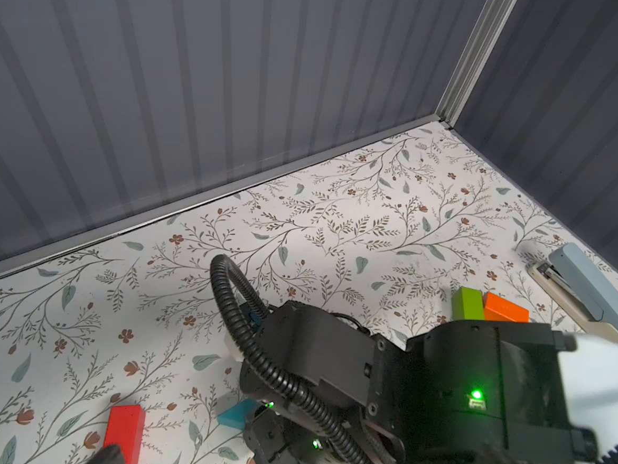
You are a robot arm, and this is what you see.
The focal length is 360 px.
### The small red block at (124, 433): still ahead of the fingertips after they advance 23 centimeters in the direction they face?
no

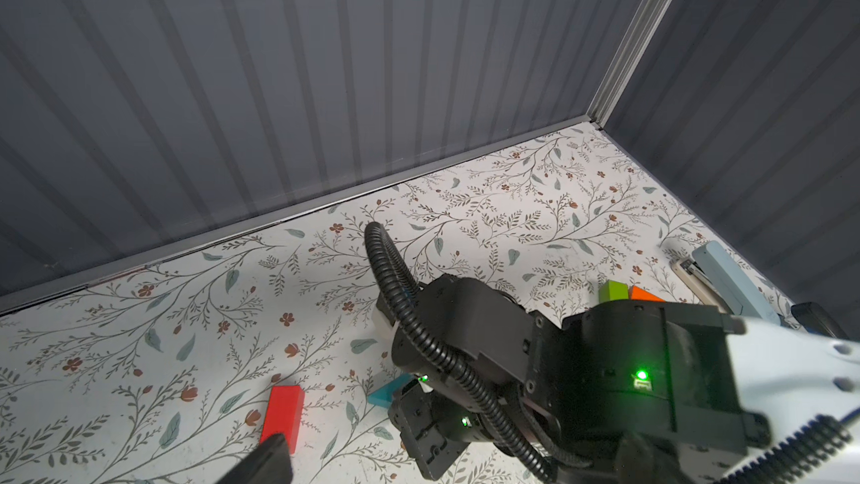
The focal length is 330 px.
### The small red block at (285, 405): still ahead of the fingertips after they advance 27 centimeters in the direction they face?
no

